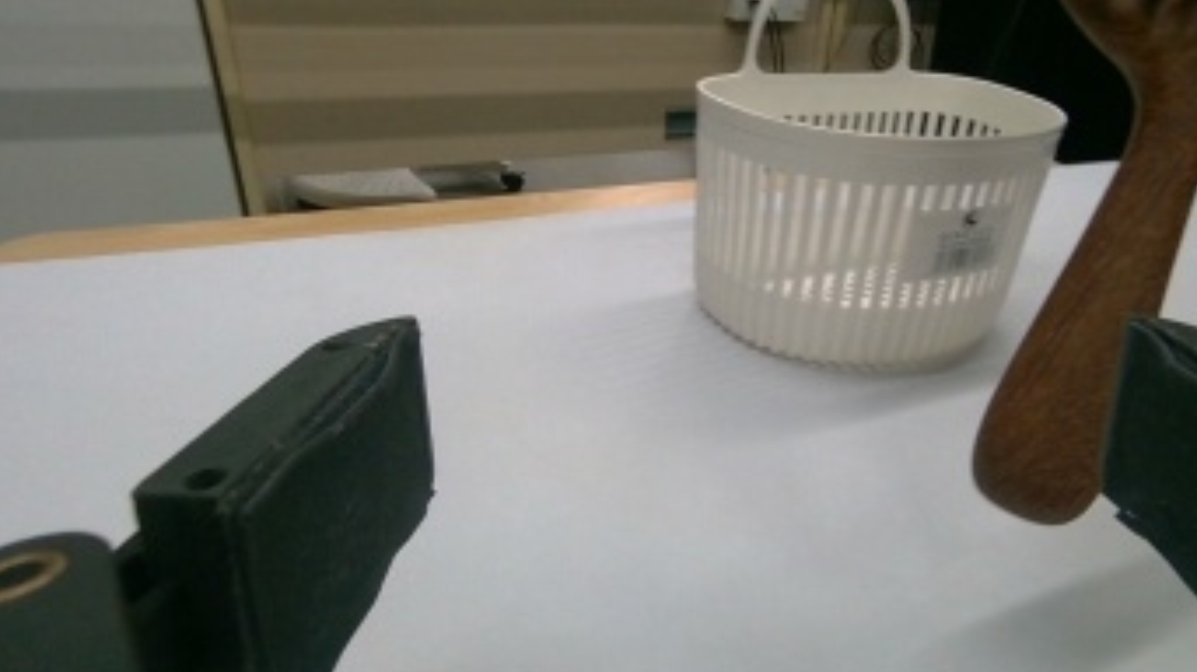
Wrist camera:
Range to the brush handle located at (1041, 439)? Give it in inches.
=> around 7.1 inches
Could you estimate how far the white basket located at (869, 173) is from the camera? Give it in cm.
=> around 27.5 centimetres
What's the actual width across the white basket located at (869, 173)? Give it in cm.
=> around 14.2 centimetres
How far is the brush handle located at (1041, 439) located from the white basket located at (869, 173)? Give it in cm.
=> around 12.6 centimetres
